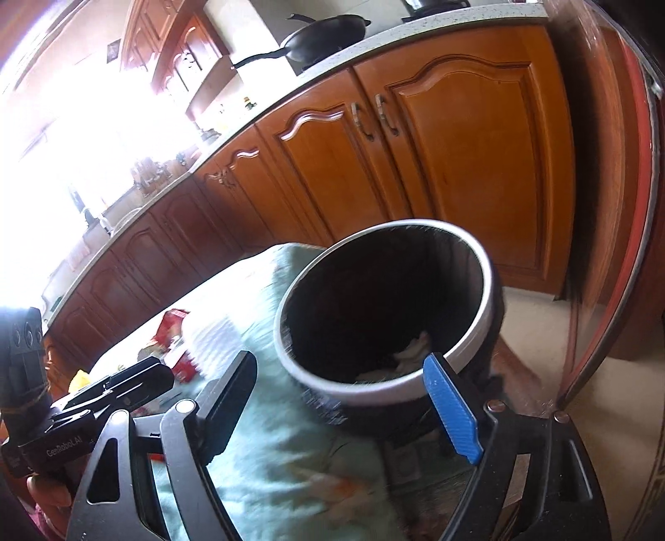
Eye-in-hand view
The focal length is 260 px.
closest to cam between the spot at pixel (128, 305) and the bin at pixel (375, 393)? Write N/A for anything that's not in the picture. the bin at pixel (375, 393)
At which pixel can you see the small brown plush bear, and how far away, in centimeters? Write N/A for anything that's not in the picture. N/A
